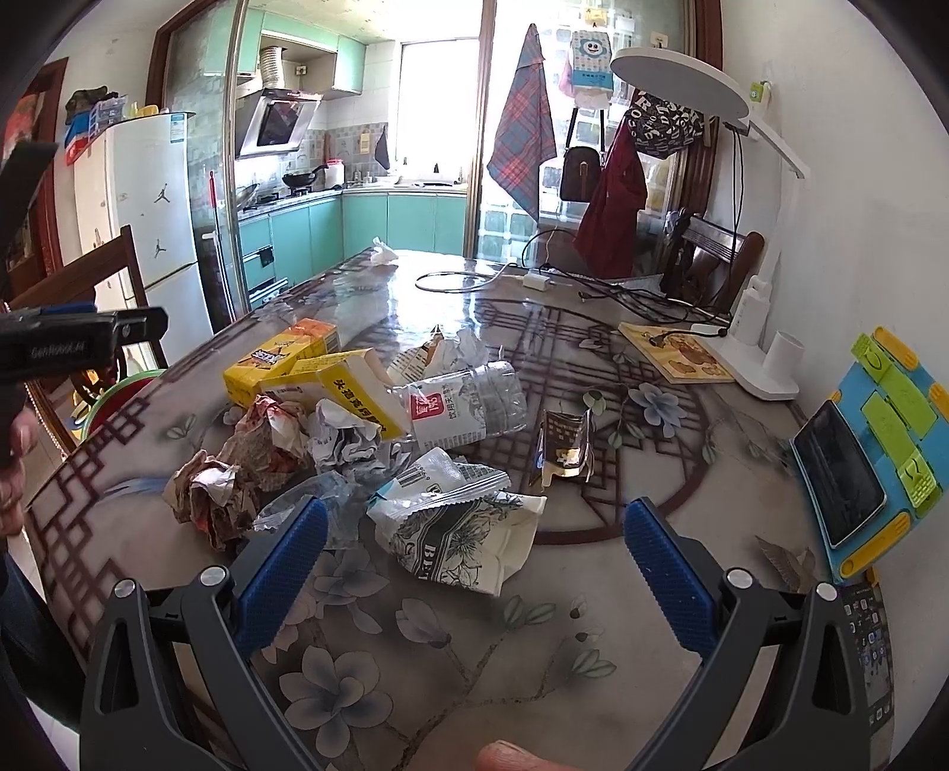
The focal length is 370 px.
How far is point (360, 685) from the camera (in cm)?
14.3
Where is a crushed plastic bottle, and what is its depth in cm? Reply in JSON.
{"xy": [463, 407], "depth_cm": 25.9}
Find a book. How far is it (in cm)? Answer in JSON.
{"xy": [682, 356], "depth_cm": 45.9}
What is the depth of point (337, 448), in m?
0.21
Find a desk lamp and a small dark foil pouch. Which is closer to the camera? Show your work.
Desk lamp: pixel (763, 362), depth: about 45.5 cm
Small dark foil pouch: pixel (564, 448), depth: about 28.0 cm
Depths: 28.0 < 45.5
Closer: small dark foil pouch
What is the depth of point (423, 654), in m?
0.16
